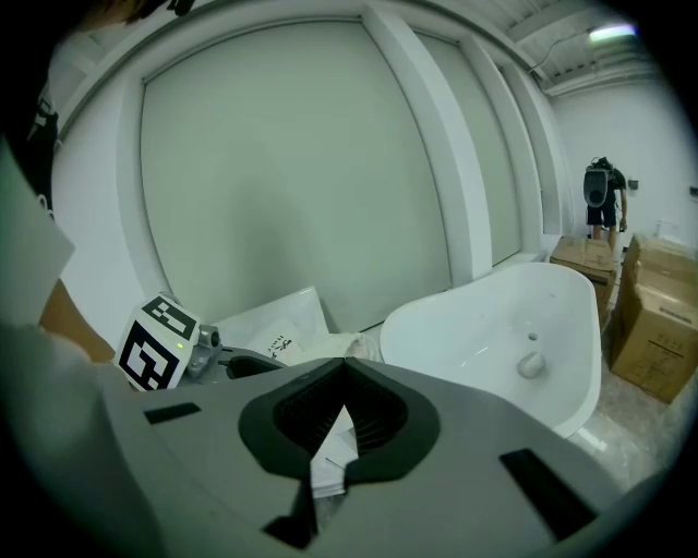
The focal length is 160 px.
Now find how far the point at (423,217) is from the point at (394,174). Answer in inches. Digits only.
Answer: 11.0
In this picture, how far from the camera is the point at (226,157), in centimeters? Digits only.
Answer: 55.0
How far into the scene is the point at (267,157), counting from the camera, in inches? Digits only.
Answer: 23.6
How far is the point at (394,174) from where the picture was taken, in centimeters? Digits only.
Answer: 74.9
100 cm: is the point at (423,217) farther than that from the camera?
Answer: No
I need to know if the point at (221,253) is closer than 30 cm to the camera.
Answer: No
